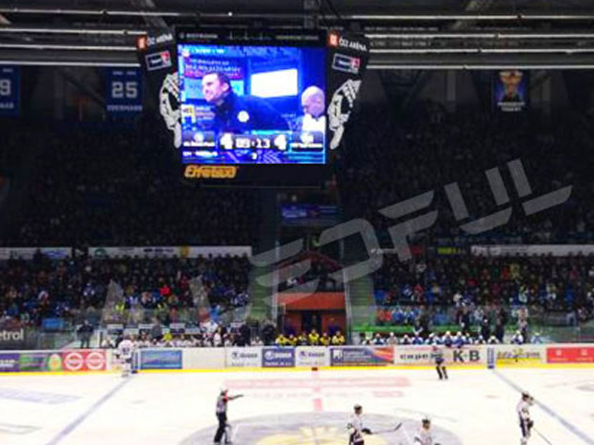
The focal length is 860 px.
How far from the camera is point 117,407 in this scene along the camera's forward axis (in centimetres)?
2464

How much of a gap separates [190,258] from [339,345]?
10.6 m

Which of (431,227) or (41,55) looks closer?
(41,55)

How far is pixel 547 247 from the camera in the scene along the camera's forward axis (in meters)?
40.2

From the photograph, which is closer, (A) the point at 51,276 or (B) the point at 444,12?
(B) the point at 444,12

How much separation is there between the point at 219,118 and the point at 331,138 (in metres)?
2.20

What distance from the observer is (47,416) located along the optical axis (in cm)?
2326

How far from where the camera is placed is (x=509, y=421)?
71.7ft

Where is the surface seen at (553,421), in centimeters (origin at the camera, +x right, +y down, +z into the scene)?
(657, 511, 2176)

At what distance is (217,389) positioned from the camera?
27.6m

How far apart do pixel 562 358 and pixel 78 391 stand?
17227 millimetres

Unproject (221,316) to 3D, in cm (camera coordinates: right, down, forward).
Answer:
(-294, 365, 3378)

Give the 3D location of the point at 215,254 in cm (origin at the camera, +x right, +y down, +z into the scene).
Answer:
(-383, 152, 4087)

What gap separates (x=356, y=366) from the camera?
31589 mm

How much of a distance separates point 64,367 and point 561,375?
1744cm

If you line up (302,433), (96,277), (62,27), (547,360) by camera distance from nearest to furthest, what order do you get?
(302,433) → (62,27) → (547,360) → (96,277)

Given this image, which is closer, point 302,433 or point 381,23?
point 302,433

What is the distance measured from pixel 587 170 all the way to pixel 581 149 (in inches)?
56.6

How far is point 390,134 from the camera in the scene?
159 ft

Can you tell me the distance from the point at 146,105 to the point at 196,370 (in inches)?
899

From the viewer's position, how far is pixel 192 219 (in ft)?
141

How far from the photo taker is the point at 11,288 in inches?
1470

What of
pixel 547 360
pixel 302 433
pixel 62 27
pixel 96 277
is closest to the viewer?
pixel 302 433
